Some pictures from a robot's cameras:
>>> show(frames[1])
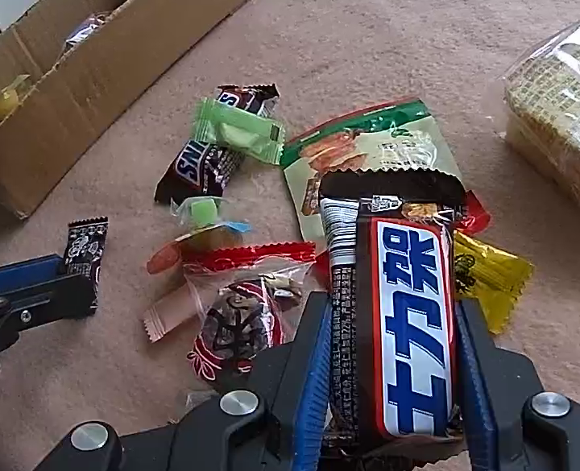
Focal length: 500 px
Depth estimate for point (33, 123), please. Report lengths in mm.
It's roughly 255 millimeters from the lens.

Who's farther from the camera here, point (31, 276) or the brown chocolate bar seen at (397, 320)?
That's point (31, 276).

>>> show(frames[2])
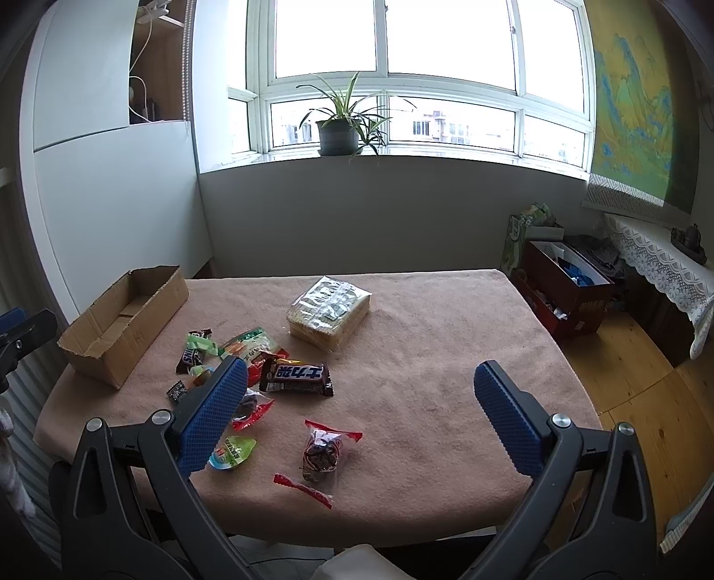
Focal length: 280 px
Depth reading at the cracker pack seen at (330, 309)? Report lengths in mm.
It's about 360 millimeters away.

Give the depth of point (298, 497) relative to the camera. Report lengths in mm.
The camera is 177 millimeters from point (298, 497).

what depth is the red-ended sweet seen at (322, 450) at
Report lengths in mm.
195 millimeters or so.

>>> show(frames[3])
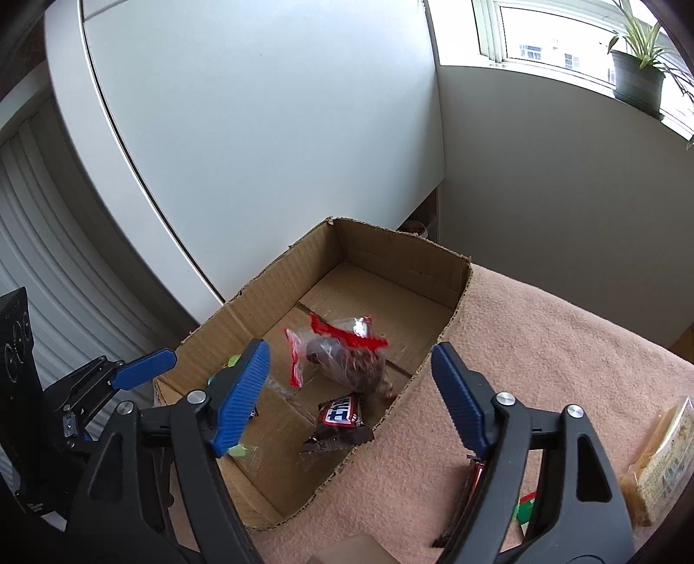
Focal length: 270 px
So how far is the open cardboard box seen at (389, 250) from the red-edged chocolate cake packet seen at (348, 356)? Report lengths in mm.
Best guess: 111 millimeters.

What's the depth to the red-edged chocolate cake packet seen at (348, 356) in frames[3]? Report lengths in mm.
The red-edged chocolate cake packet seen at (348, 356) in frames[3] sits about 205 millimeters away.

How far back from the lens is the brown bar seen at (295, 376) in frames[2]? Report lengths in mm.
Its depth is about 278 millimeters.

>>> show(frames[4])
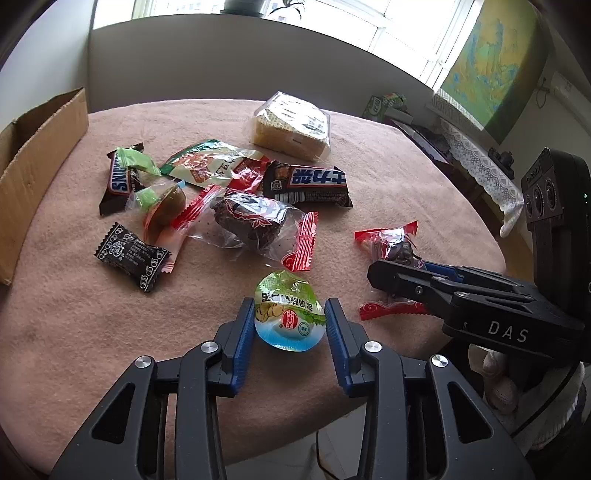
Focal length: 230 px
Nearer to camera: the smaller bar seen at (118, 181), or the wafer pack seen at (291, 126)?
The nearer one is the smaller bar.

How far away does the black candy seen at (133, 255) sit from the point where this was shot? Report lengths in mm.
108 millimeters or so.

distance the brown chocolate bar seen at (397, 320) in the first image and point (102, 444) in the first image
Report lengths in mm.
Looks like 63 millimeters.

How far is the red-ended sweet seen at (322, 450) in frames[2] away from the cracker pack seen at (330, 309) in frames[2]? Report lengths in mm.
~194 millimeters

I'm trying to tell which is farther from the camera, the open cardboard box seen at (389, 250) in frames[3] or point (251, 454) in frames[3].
The open cardboard box seen at (389, 250) in frames[3] is the farther one.

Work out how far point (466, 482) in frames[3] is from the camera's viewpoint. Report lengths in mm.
134 millimeters.

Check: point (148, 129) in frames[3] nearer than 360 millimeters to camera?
yes

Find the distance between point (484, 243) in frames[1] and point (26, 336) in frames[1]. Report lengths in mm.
221 millimeters

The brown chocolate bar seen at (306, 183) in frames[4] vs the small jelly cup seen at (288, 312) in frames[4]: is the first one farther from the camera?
yes

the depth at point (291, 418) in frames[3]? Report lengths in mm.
The depth is 194 millimeters.

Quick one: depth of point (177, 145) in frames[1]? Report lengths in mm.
Depth: 275 millimeters.

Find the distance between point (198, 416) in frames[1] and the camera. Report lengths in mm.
80 millimeters or so.

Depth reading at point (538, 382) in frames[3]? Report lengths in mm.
Looks like 168 millimeters.

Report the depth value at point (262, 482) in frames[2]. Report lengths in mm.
Roughly 186 millimeters.

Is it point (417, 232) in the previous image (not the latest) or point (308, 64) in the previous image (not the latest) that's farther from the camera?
Farther: point (417, 232) in the previous image (not the latest)

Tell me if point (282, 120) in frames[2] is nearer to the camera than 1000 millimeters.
no

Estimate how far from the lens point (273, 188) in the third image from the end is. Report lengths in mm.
Its depth is about 822 millimeters.

